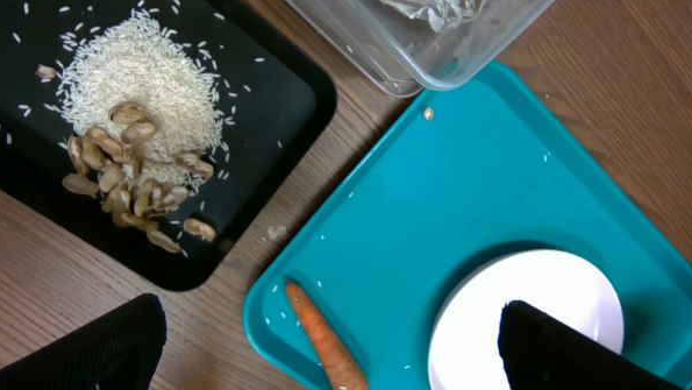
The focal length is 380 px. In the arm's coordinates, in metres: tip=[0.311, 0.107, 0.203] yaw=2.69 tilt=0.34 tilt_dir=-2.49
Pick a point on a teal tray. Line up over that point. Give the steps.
Teal tray: at (452, 198)
Spot straight below the gripper: (291, 183)
Gap right in the image ≈ 0.134 m
Gap up in the image ≈ -0.014 m
Image right, in the arm's axes = (cos(yaw), sin(yaw)) = (cos(2.69), sin(2.69)) = (-0.900, 0.436)
Image up, in the arm's axes = (-sin(yaw), cos(yaw)) = (-0.436, -0.900)
Move = gap right × image right + gap up × image up = 0.134 × (-0.900, 0.436) + (-0.014) × (-0.436, -0.900) = (-0.114, 0.071) m
Goal = tip + move = (0.311, 0.107) + (-0.114, 0.071) = (0.197, 0.178) m
Length of the move = √((-0.114)² + 0.071²) = 0.134 m
Lined up already (within 0.02 m)? 0.134 ≥ 0.02, so no
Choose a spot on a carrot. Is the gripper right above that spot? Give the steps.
Carrot: at (307, 313)
Spot straight below the gripper: (291, 183)
Gap right in the image ≈ 0.012 m
Gap up in the image ≈ -0.103 m
Image right, in the arm's axes = (cos(yaw), sin(yaw)) = (cos(2.69), sin(2.69)) = (-0.900, 0.436)
Image up, in the arm's axes = (-sin(yaw), cos(yaw)) = (-0.436, -0.900)
Move = gap right × image right + gap up × image up = 0.012 × (-0.900, 0.436) + (-0.103) × (-0.436, -0.900) = (0.034, 0.098) m
Goal = tip + move = (0.311, 0.107) + (0.034, 0.098) = (0.345, 0.205) m
Length of the move = √(0.034² + 0.098²) = 0.104 m
Lined up (within 0.02 m)? 0.104 ≥ 0.02, so no
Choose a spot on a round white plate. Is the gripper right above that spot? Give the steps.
Round white plate: at (550, 278)
Spot straight below the gripper: (291, 183)
Gap right in the image ≈ 0.233 m
Gap up in the image ≈ -0.089 m
Image right, in the arm's axes = (cos(yaw), sin(yaw)) = (cos(2.69), sin(2.69)) = (-0.900, 0.436)
Image up, in the arm's axes = (-sin(yaw), cos(yaw)) = (-0.436, -0.900)
Move = gap right × image right + gap up × image up = 0.233 × (-0.900, 0.436) + (-0.089) × (-0.436, -0.900) = (-0.171, 0.182) m
Goal = tip + move = (0.311, 0.107) + (-0.171, 0.182) = (0.140, 0.289) m
Length of the move = √((-0.171)² + 0.182²) = 0.250 m
Lined up (within 0.02 m)? 0.250 ≥ 0.02, so no
